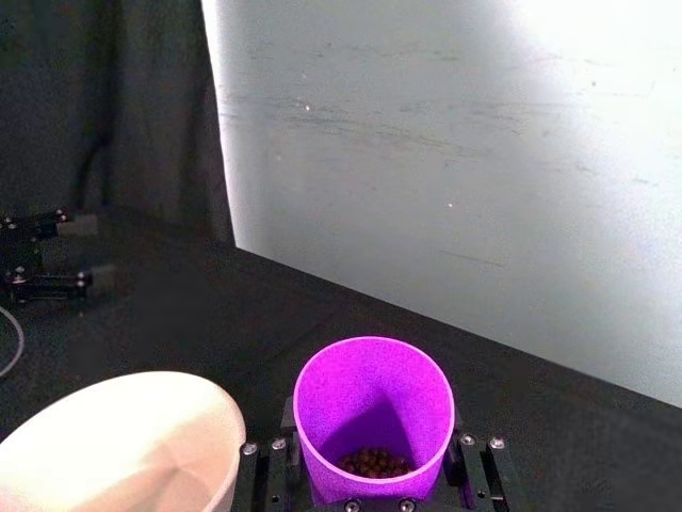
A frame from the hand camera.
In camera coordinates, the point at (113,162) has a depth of 859 mm.
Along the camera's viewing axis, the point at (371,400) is 168 mm out.
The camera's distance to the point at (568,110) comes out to 587 mm.
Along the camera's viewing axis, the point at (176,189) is 936 mm out.
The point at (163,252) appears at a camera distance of 635 mm.
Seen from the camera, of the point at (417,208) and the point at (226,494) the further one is the point at (417,208).
